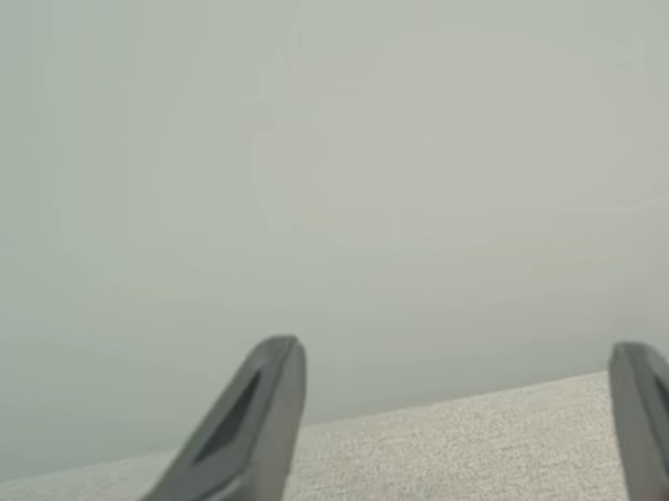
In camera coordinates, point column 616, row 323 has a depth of 63.5 cm.
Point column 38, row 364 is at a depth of 70.3 cm.
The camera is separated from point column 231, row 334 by 67.3 cm.
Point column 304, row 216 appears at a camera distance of 63.1 cm.
